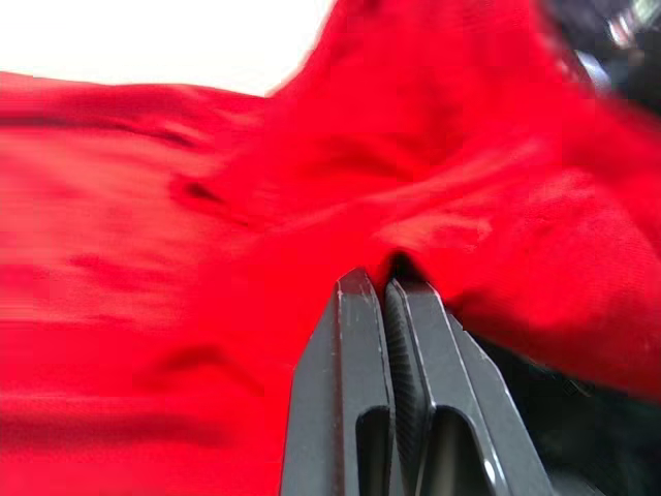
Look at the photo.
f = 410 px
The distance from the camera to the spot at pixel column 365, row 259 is 0.089 metres.
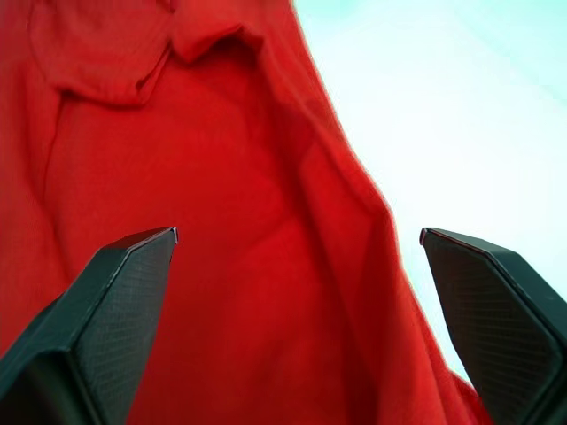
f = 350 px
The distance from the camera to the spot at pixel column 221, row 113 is 0.207 metres.
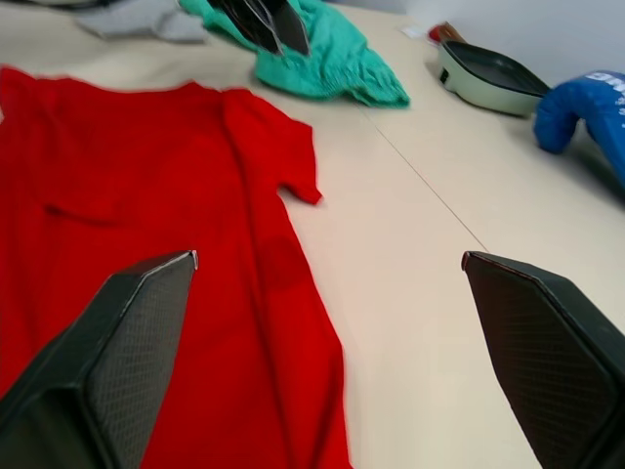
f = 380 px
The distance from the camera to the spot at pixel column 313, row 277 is 0.262 metres.
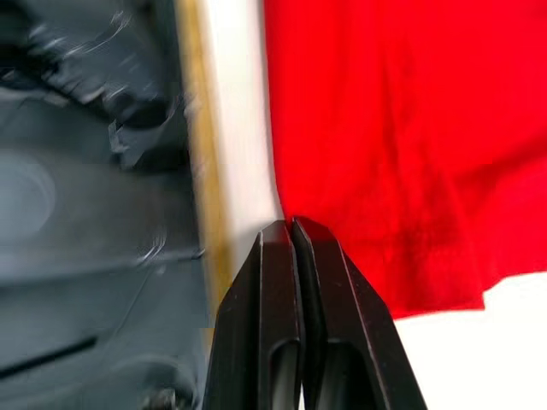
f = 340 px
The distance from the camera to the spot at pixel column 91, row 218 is 0.249 metres.
